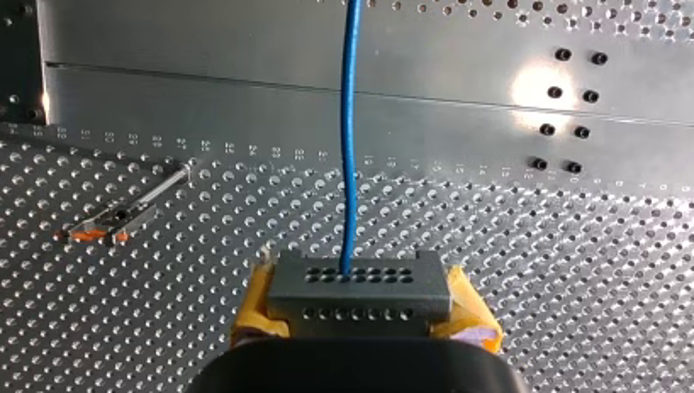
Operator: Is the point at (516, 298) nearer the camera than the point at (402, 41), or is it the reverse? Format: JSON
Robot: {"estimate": "point at (402, 41)"}
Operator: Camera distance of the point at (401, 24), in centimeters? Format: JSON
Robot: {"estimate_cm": 41.0}
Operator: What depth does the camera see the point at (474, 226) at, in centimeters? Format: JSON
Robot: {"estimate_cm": 45.7}
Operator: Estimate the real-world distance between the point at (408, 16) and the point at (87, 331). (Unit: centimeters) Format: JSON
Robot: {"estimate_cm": 40.8}
